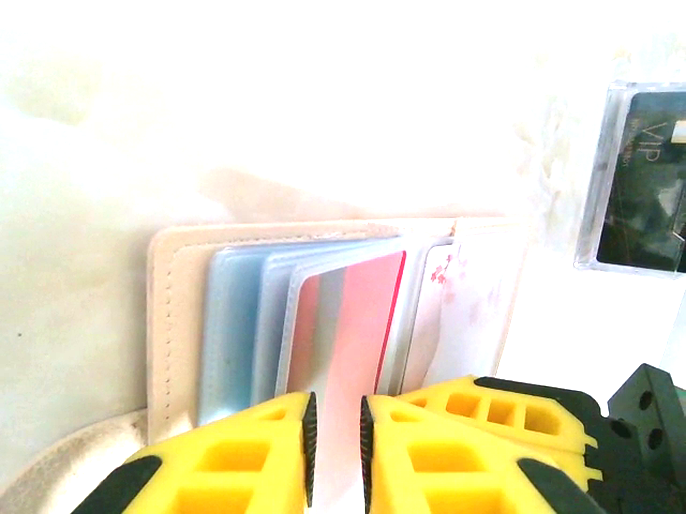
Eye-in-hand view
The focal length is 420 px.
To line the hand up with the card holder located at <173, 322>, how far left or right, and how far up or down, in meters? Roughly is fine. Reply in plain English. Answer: To face the card holder located at <173, 322> head-on, the hand should translate 0.04 metres to the left and 0.02 metres up.
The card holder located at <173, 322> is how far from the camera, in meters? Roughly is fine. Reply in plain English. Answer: In this image, the depth of the card holder located at <173, 322> is roughly 0.09 metres.
